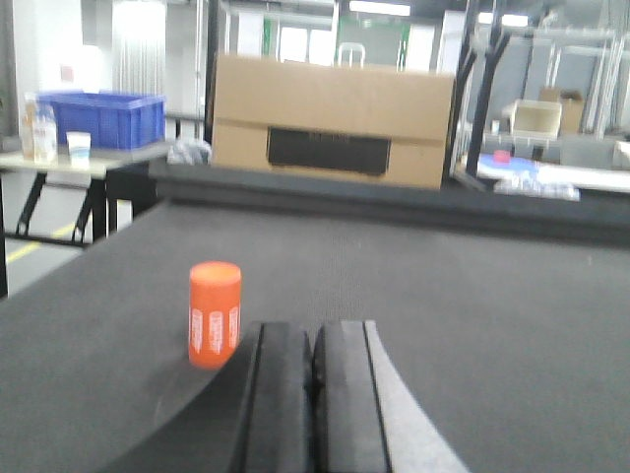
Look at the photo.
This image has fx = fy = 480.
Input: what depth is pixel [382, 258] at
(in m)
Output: The depth is 0.739 meters.
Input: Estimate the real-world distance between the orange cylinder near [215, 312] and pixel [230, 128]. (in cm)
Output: Roughly 58.3 centimeters.
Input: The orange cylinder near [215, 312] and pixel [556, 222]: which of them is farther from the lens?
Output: That's pixel [556, 222].
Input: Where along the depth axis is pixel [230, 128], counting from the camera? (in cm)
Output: The depth is 93.2 centimeters.
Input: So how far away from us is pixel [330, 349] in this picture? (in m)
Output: That's 0.099 meters.
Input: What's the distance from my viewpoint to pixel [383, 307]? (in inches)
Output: 22.5 inches or so.
